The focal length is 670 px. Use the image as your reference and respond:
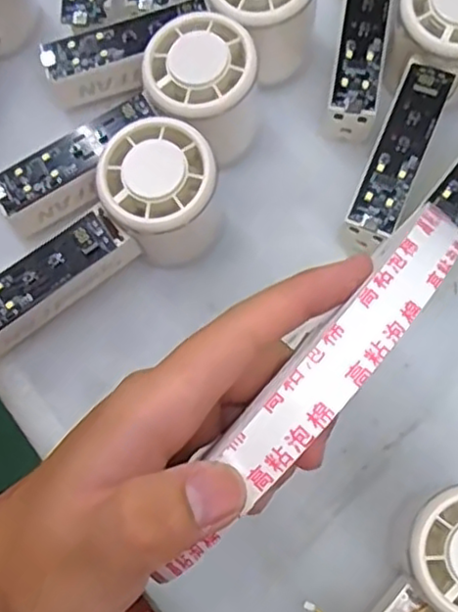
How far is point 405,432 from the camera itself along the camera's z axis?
13.72 inches

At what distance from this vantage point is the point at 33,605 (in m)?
0.179

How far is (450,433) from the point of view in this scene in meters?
0.349

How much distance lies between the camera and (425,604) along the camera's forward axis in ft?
0.935

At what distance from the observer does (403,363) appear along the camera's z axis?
1.175 feet

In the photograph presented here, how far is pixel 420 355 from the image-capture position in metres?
0.361

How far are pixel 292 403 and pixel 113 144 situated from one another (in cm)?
20.9

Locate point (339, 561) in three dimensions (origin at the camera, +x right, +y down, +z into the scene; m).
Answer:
(0.055, 0.128, 0.326)

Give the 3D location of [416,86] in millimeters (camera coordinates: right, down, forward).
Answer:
(96, -110, 366)

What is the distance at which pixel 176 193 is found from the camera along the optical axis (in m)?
0.325

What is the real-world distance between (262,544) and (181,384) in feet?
0.544

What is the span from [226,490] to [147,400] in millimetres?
39

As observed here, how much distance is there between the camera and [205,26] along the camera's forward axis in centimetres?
36.0

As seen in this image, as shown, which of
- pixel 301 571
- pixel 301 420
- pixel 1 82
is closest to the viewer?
pixel 301 420

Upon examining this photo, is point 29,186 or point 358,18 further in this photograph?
point 358,18

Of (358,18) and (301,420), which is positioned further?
(358,18)

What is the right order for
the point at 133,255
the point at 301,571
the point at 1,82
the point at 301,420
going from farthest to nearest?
1. the point at 1,82
2. the point at 133,255
3. the point at 301,571
4. the point at 301,420

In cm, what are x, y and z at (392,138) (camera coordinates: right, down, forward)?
(8.4, -8.4, 36.3)

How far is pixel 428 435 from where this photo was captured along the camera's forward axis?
13.70 inches

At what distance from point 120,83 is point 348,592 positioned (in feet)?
1.001

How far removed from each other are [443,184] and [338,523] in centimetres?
18.0

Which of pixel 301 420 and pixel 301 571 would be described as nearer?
pixel 301 420

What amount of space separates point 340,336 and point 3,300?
0.214m
